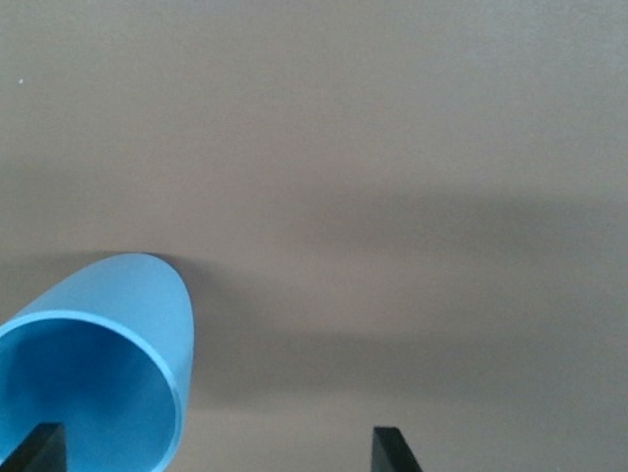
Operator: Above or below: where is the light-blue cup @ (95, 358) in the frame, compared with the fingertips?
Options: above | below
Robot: above
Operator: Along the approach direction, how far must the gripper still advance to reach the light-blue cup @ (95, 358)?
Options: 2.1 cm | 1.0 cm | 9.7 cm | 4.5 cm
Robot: 9.7 cm
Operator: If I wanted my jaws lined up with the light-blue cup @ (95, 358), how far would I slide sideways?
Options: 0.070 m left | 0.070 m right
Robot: 0.070 m left
